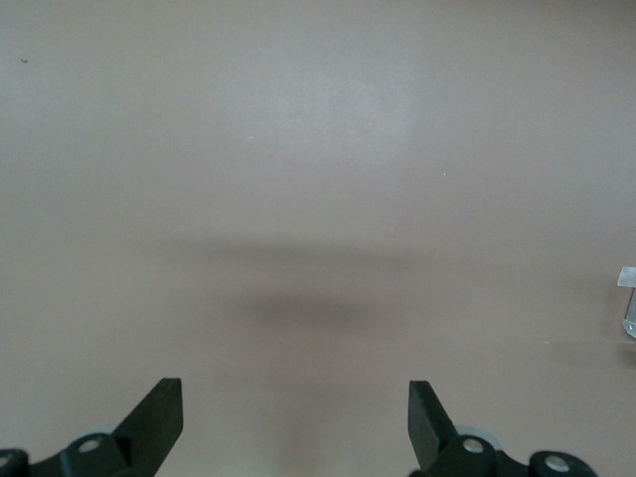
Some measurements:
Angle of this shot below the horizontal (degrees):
80 degrees
